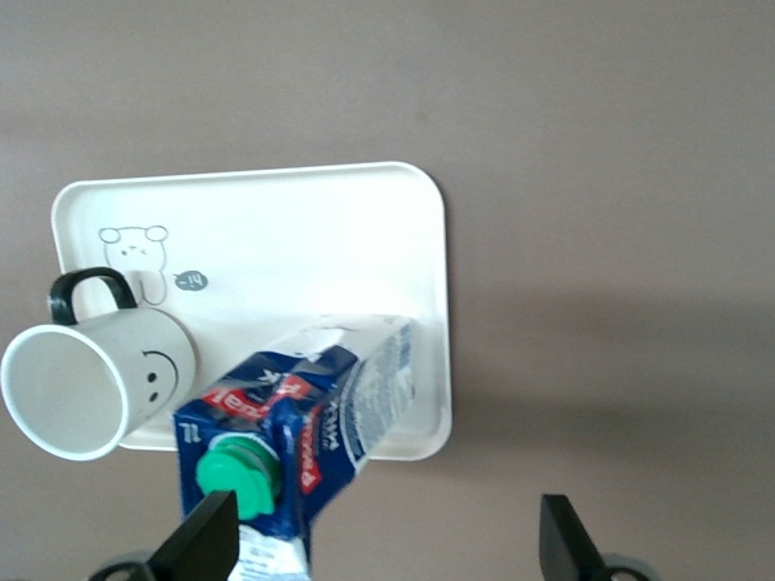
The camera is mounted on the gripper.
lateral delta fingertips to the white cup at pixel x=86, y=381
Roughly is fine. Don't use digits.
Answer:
ten inches to the left
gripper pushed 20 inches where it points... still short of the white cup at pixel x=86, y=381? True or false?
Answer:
false
